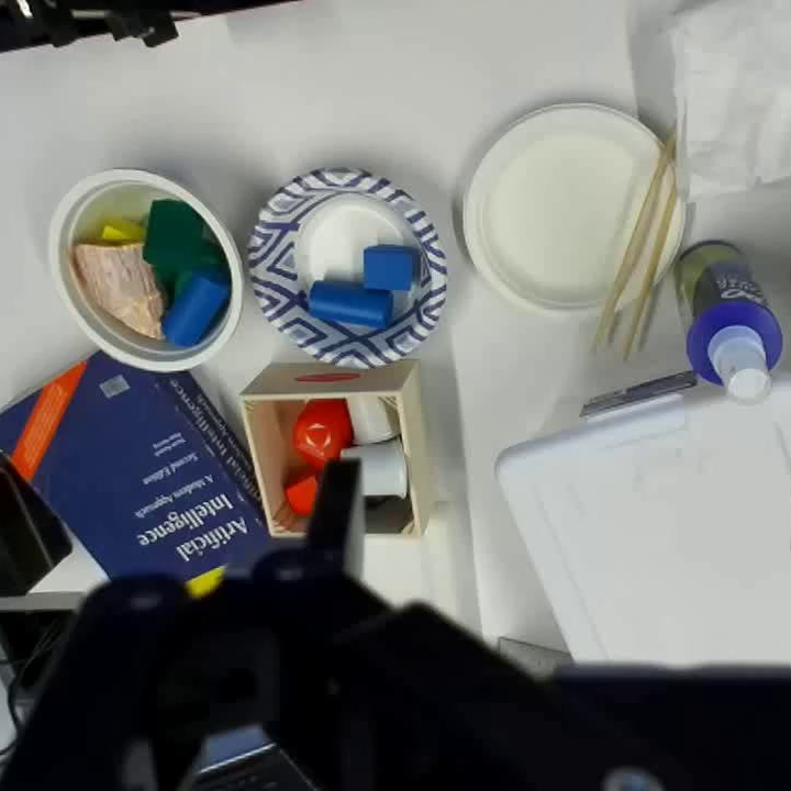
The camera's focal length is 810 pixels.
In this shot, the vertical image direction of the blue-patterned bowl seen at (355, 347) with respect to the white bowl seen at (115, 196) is down.
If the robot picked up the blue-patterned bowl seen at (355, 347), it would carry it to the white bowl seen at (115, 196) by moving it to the left in the frame.
